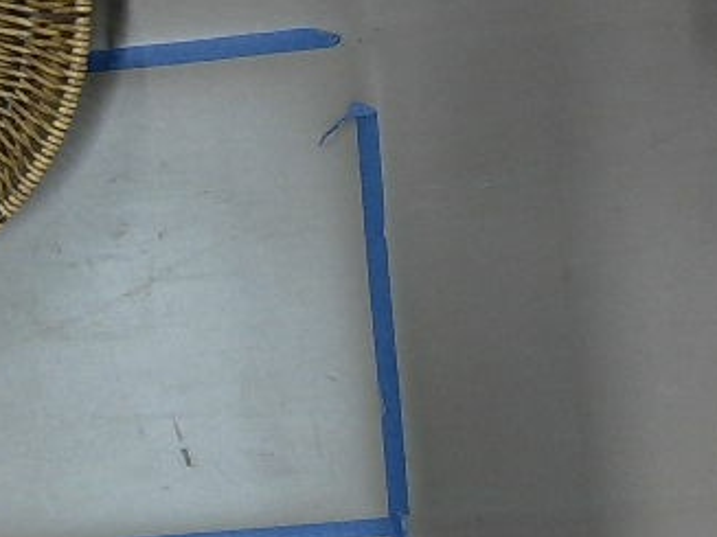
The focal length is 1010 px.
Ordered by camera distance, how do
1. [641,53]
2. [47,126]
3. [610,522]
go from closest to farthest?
[47,126] → [641,53] → [610,522]

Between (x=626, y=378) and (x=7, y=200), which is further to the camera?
(x=626, y=378)

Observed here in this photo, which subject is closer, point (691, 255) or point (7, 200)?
point (7, 200)

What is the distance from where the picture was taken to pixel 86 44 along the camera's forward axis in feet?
1.380

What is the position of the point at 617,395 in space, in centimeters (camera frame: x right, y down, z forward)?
(12.3, 6.0, 49.1)

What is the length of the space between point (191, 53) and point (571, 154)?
0.589ft

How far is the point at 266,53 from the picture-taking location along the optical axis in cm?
45.9

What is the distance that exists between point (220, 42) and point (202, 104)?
1.14 inches

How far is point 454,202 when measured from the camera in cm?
47.3

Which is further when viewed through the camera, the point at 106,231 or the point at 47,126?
the point at 106,231

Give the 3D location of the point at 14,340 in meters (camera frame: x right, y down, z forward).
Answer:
(-0.165, 0.035, 0.477)

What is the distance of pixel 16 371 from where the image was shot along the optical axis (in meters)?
0.480

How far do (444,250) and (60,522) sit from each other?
230 mm

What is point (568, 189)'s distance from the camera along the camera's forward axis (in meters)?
0.473

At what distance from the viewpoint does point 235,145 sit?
465 millimetres

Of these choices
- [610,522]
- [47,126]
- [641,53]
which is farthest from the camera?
[610,522]

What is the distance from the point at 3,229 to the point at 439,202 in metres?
0.205

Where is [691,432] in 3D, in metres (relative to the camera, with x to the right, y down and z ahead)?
(0.159, 0.078, 0.495)

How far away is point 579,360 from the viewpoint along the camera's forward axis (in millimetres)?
487

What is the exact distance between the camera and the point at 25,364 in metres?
0.480

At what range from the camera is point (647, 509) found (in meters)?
0.501

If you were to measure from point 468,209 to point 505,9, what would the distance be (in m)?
0.091

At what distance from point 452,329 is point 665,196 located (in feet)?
0.378
